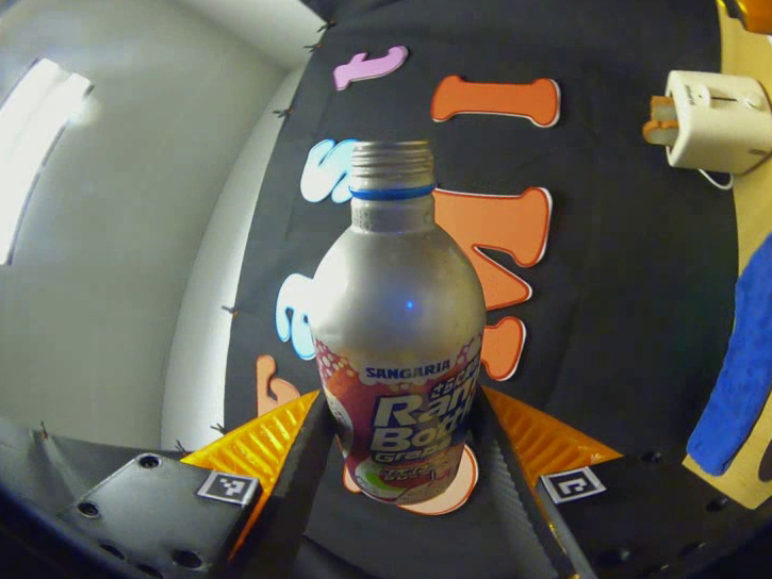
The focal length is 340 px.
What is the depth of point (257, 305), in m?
0.927
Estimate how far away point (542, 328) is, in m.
0.491
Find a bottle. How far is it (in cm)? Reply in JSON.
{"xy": [396, 326], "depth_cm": 8.8}
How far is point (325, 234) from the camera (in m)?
0.816
